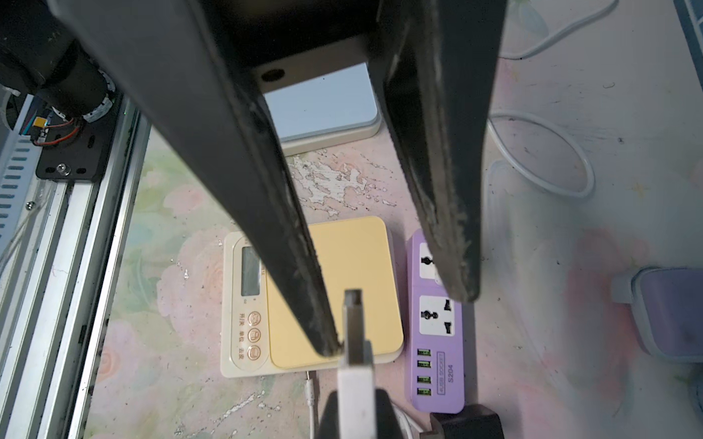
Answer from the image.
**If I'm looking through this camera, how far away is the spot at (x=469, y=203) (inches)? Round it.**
3 inches.

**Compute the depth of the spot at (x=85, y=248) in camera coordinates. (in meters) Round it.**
0.37 meters.

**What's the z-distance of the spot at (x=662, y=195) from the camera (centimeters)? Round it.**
40 centimeters.

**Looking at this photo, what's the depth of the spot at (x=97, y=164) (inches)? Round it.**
15 inches.

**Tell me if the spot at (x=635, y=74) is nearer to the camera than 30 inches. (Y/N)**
Y.

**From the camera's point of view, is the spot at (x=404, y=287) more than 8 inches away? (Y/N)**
Y.

